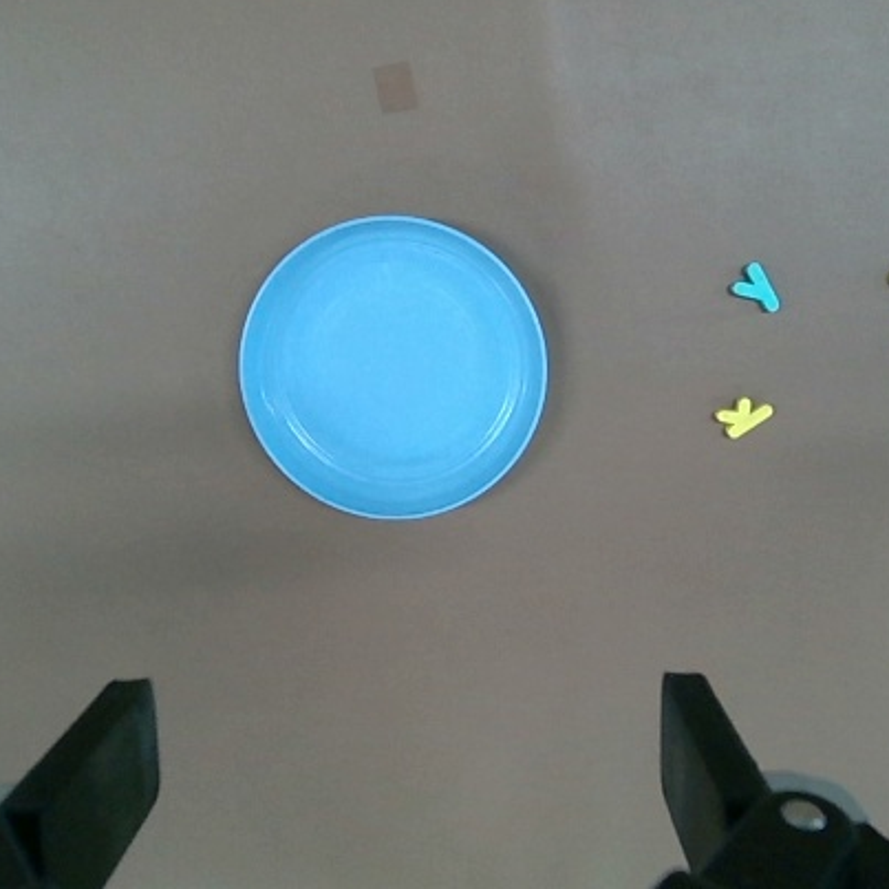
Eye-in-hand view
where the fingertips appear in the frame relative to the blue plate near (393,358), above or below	below
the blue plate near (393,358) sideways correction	38 millimeters to the left
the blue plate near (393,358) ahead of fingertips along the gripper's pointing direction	408 millimeters
